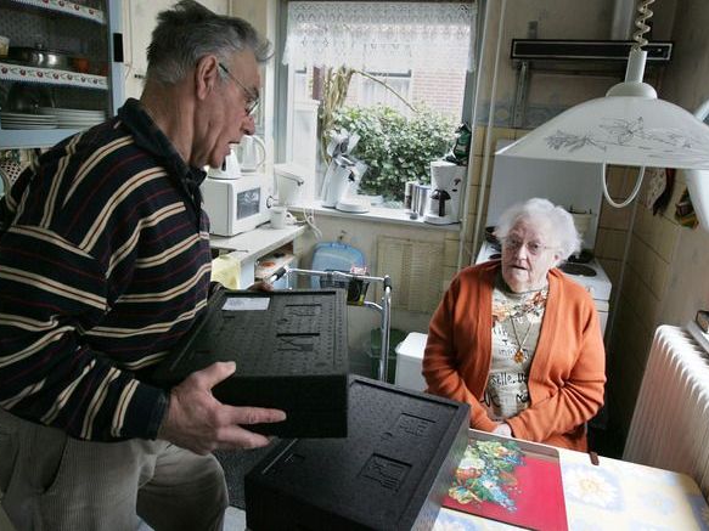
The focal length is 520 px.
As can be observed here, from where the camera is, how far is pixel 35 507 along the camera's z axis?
93cm

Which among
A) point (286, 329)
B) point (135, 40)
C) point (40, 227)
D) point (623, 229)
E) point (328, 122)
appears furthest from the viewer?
point (328, 122)

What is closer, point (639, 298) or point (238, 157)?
point (639, 298)

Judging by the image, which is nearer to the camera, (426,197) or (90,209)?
(90,209)

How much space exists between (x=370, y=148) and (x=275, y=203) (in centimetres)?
71

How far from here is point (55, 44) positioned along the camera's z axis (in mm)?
1810

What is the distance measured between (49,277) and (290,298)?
0.48 m

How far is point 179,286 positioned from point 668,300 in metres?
1.97

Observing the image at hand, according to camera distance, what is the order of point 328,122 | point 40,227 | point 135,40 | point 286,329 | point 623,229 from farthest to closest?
point 328,122 → point 623,229 → point 135,40 → point 286,329 → point 40,227

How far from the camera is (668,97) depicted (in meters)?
2.54

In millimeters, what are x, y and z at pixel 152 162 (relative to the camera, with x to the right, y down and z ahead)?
(-339, -173, 870)

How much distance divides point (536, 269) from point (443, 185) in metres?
1.35

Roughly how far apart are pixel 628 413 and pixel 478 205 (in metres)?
1.28

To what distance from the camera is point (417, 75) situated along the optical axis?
3.15 meters

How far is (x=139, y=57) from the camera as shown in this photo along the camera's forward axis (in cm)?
239

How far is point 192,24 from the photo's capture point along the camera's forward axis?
935 mm

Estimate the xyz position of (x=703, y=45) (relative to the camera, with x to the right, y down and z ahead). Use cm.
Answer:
(140, -88, 211)

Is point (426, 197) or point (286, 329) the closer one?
point (286, 329)

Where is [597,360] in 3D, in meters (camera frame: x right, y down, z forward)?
(0.77, 0.30, 1.66)

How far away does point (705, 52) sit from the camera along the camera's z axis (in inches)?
81.7

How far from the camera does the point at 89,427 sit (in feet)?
2.53

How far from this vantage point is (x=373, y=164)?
133 inches

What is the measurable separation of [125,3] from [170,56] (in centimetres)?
169
